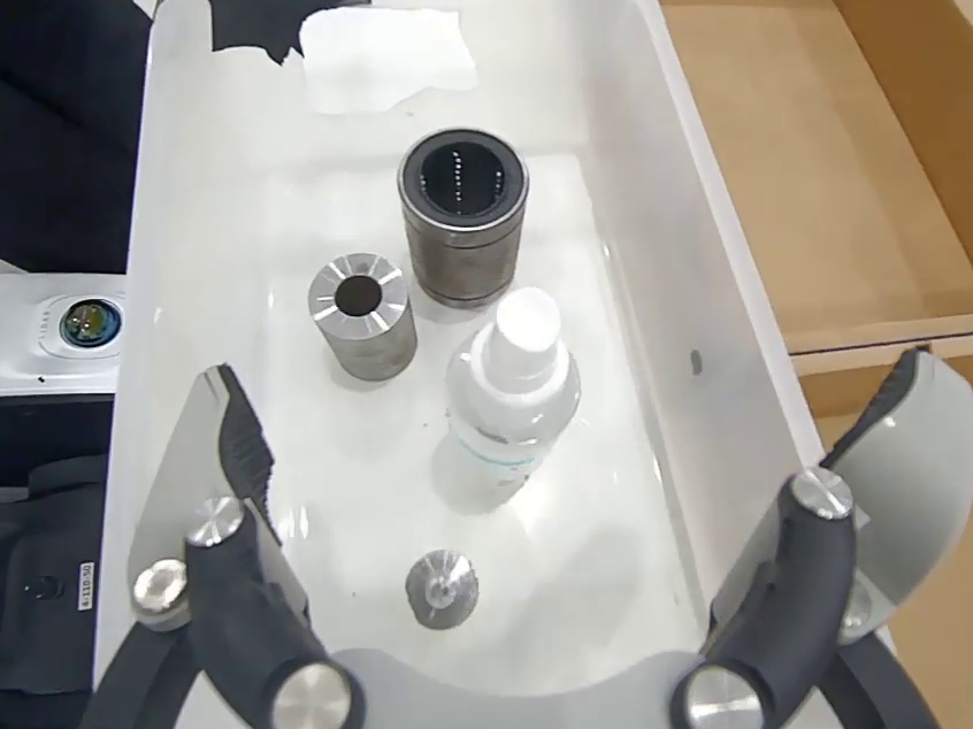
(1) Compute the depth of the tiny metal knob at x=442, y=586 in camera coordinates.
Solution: 17.6 cm
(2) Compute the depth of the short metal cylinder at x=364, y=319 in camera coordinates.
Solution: 21.0 cm
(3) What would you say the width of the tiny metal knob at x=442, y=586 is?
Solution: 2.3 cm
